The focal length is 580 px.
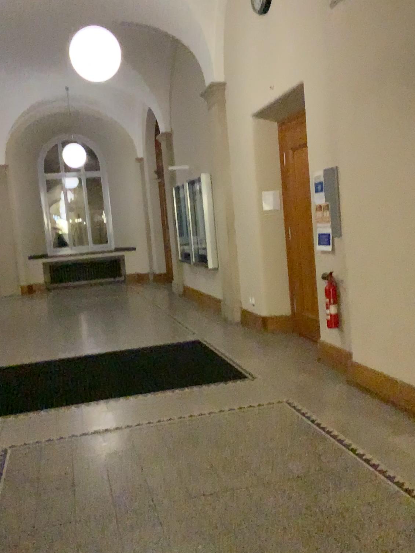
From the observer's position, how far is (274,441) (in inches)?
147

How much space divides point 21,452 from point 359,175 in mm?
3110

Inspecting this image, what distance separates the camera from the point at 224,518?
2804mm

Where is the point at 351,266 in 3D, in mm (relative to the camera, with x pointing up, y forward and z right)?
(81, 4690, 1151)

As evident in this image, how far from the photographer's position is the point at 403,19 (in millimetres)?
3655

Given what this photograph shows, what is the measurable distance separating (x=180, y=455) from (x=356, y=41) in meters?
3.14

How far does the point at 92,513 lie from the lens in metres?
2.96

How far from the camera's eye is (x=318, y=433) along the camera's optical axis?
3.80 m

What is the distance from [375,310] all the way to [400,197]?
929mm

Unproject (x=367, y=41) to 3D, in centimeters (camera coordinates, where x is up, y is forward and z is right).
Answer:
(165, 409, 112)

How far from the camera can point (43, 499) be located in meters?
3.15

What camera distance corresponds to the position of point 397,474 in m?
3.13

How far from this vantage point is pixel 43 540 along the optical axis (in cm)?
274

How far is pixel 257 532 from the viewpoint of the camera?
2.66 m

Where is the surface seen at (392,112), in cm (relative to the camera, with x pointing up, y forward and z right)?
(109, 389, 123)

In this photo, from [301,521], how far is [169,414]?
6.06 feet
